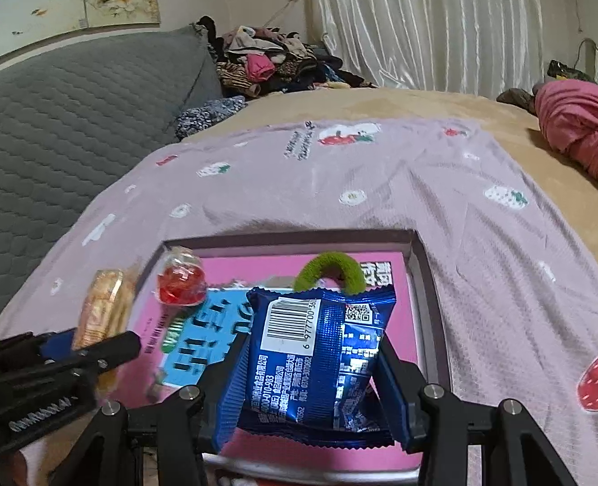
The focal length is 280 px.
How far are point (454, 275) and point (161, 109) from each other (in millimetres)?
1160

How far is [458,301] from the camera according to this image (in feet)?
0.715

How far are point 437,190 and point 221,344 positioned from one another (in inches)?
13.06

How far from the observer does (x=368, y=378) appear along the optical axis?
0.303 ft

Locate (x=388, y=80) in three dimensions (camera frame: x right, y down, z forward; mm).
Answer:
(684, -1299, 1836)

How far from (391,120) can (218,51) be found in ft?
4.668

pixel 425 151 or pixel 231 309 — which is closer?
pixel 231 309

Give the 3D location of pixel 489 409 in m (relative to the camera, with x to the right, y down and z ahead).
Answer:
(0.058, 0.050, 0.058)

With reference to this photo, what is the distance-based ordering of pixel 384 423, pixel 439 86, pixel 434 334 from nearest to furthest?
pixel 384 423
pixel 434 334
pixel 439 86

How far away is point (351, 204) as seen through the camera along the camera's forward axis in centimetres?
35.2

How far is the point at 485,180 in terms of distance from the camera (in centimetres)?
36.2

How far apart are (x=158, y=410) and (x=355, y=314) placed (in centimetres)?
8.3

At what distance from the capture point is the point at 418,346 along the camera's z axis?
0.637ft

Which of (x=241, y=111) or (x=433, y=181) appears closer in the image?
(x=433, y=181)

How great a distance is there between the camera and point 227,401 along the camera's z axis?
72mm

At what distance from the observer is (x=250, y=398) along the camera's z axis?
9.4 centimetres

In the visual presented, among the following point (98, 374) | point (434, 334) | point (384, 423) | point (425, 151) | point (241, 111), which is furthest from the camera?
point (241, 111)

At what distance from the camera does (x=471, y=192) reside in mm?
340

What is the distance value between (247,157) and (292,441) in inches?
20.43

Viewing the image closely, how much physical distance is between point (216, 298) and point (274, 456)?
16.9 centimetres

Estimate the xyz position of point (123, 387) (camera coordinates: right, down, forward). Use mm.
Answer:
(-175, 136, 203)

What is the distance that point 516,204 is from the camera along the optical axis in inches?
12.17

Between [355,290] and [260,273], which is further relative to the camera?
[260,273]
